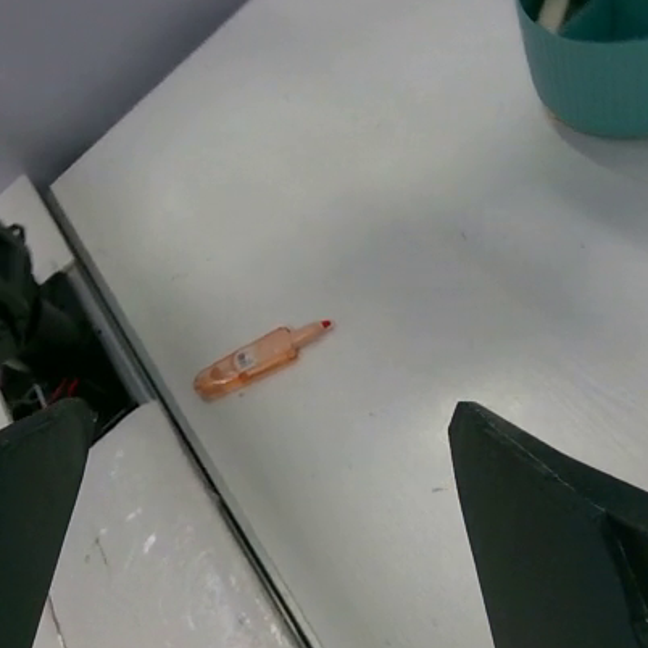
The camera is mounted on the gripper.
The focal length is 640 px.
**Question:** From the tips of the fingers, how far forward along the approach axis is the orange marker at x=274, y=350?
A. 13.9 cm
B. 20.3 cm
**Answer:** B. 20.3 cm

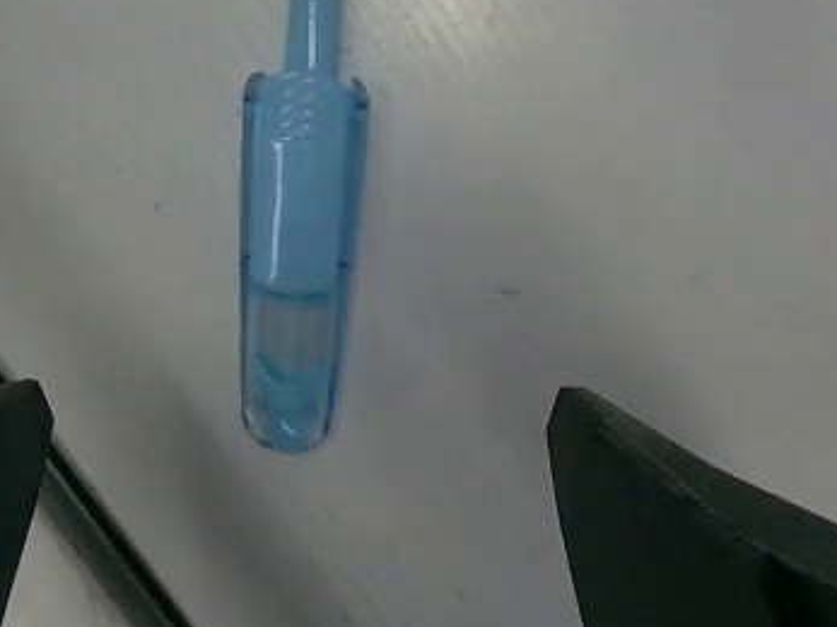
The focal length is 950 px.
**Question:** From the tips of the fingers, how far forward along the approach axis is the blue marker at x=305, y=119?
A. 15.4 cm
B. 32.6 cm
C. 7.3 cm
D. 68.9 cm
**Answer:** C. 7.3 cm

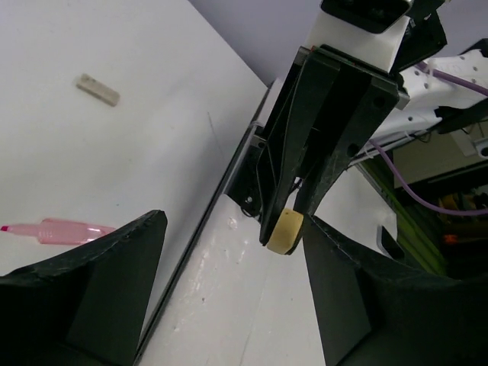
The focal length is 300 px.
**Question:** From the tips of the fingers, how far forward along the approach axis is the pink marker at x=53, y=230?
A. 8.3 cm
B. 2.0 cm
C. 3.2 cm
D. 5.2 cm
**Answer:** A. 8.3 cm

